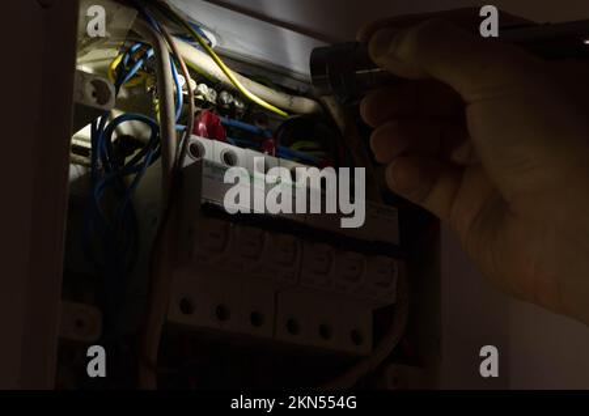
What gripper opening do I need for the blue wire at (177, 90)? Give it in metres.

0.003 metres

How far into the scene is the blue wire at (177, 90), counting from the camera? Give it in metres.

0.901 metres

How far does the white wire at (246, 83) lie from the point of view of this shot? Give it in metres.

0.938 metres

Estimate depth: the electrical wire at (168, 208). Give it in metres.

0.875 metres

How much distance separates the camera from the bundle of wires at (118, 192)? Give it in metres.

0.901 metres

